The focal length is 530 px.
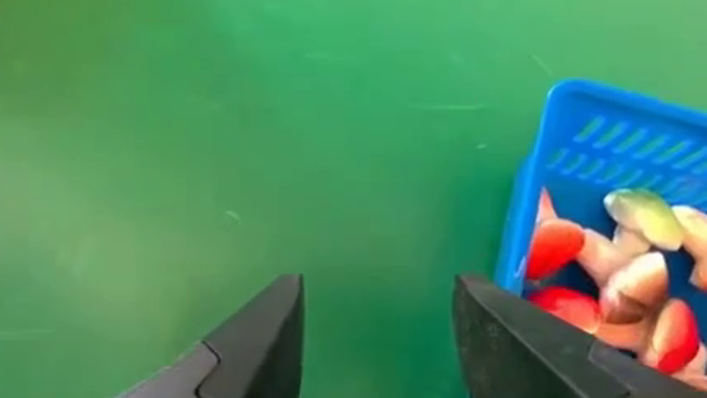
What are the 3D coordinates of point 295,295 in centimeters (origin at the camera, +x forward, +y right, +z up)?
(9.3, -1.0, -1.7)

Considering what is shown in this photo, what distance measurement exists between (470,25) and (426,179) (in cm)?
7.0

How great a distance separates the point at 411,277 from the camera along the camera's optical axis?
20.8cm

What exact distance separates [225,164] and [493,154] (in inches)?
4.25

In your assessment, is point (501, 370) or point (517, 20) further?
point (517, 20)

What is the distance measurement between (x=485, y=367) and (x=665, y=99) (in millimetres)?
187

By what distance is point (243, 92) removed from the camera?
21.7 cm

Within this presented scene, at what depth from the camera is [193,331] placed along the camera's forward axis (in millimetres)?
200

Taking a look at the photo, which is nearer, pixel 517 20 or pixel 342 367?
pixel 342 367

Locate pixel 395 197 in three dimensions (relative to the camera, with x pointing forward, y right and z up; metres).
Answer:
(0.213, 0.016, 0.001)

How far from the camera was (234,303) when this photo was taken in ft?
0.663

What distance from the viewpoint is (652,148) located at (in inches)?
7.12

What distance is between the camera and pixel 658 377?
66mm

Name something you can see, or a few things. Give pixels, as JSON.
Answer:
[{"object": "blue basket", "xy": [671, 297]}]

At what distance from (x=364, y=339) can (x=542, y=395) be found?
0.442 ft

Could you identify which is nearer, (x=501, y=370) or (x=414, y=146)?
(x=501, y=370)

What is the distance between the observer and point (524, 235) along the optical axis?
15.5 centimetres

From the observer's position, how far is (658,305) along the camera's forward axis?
0.184 m
